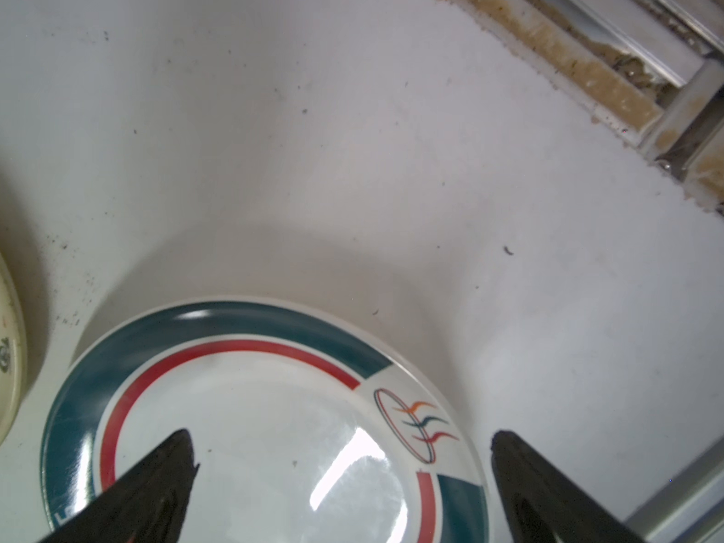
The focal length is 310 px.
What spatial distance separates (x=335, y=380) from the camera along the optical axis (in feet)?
0.393

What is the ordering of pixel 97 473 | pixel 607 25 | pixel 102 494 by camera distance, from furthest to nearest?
pixel 97 473, pixel 607 25, pixel 102 494

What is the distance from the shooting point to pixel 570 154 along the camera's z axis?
10.8 centimetres

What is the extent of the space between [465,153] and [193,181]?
0.317 ft

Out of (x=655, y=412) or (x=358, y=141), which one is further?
(x=655, y=412)

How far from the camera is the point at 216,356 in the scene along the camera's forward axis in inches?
4.71

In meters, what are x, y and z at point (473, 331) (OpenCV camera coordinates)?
(0.042, 0.021, 0.120)

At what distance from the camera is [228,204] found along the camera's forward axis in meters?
0.110

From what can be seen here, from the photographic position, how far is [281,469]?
13.3 centimetres

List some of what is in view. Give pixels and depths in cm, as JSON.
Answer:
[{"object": "red-ringed plate", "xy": [275, 402], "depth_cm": 12.6}]

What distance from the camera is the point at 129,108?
0.103 m

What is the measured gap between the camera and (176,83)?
0.102m

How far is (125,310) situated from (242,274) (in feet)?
0.171

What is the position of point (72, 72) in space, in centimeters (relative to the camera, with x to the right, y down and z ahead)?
(-10.2, -6.6, 10.0)

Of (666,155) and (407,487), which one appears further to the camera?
(407,487)

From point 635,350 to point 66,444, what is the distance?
22.5 cm

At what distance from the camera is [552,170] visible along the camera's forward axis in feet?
0.358

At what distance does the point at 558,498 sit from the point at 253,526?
0.436 feet
